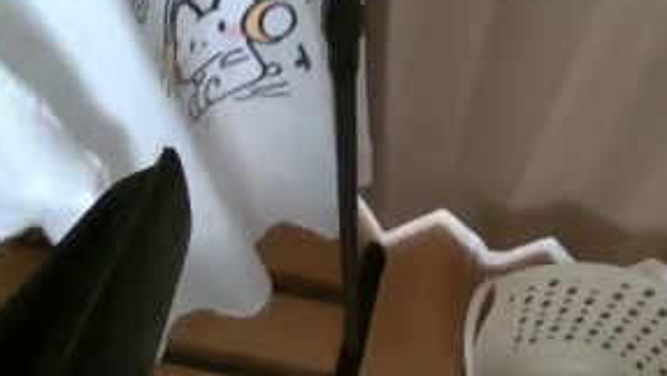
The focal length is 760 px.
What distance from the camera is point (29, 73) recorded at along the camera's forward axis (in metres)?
0.53

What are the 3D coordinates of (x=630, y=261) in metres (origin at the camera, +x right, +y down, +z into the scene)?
(0.537, 0.132, 1.298)

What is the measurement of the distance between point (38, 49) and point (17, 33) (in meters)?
0.02

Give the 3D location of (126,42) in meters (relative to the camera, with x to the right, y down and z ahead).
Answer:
(-0.158, -0.111, 0.596)

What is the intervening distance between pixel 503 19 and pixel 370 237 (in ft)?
1.94

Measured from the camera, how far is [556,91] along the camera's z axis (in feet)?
3.21

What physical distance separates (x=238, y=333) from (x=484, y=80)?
62.8 centimetres

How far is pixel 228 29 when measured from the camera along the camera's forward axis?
72.6 cm

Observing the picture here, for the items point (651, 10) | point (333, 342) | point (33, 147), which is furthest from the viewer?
point (333, 342)

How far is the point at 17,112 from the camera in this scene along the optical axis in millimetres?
511

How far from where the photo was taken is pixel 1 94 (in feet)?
1.63

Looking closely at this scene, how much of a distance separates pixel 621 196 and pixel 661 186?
2.69 inches

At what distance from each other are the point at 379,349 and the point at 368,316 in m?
0.06

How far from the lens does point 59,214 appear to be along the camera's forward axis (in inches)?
22.54

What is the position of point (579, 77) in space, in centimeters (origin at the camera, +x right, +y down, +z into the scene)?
(31.9, -14.3, 94.6)

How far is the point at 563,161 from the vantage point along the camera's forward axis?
1.10 meters

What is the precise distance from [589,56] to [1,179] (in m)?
0.68

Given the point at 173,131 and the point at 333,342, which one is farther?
the point at 333,342

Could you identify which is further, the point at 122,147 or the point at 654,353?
the point at 654,353

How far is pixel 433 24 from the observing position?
94.6cm

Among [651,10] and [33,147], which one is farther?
[651,10]

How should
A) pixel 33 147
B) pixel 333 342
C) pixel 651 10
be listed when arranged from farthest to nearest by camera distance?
pixel 333 342 > pixel 651 10 > pixel 33 147

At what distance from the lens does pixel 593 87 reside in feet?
3.12
